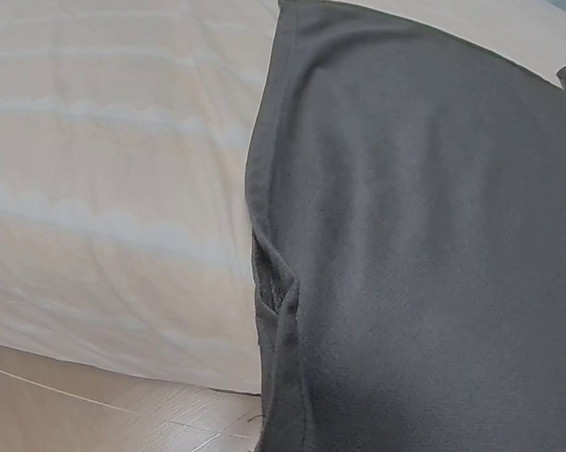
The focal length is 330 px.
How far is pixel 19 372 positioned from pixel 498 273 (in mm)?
680

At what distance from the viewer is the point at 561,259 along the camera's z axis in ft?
0.612

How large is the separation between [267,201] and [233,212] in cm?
1.9

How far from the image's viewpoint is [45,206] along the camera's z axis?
15.8 cm

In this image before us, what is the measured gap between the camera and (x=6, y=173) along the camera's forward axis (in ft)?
0.534

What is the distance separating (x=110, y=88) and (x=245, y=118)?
0.100m

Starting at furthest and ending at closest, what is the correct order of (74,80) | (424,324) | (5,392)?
(5,392), (74,80), (424,324)

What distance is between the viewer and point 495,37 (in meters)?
0.419

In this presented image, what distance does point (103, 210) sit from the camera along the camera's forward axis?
16.2cm

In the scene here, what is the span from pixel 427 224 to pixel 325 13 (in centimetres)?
25.7

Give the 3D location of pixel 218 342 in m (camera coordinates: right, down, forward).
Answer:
(-0.038, 0.067, 0.182)

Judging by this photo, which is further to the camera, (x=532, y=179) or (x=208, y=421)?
(x=208, y=421)

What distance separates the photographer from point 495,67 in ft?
1.101

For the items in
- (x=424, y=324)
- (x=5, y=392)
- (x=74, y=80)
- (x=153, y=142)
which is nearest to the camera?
(x=424, y=324)

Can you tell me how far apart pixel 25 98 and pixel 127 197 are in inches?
5.33

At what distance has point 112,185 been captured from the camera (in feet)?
0.555

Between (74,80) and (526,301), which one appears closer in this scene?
(526,301)

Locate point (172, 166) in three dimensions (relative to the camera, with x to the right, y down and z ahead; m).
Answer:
(-0.061, -0.035, 0.181)

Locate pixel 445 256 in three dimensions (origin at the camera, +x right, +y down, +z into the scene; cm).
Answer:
(8.8, 1.4, 17.0)

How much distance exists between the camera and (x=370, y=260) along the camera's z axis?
16.0 centimetres

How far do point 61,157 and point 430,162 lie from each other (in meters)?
0.229

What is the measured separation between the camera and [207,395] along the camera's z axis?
472 mm

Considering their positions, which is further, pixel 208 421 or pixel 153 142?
pixel 208 421
